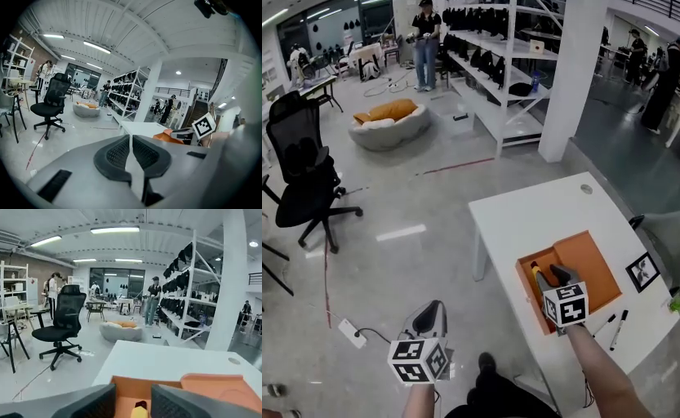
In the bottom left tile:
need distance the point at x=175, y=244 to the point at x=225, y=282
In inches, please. 123.1 inches
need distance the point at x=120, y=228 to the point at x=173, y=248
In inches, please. 97.9 inches
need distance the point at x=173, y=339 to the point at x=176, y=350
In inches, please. 79.2 inches
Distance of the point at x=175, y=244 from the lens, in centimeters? 358.2 centimeters
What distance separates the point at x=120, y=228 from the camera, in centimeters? 242.1 centimeters
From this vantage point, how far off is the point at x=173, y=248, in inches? 156.3 inches
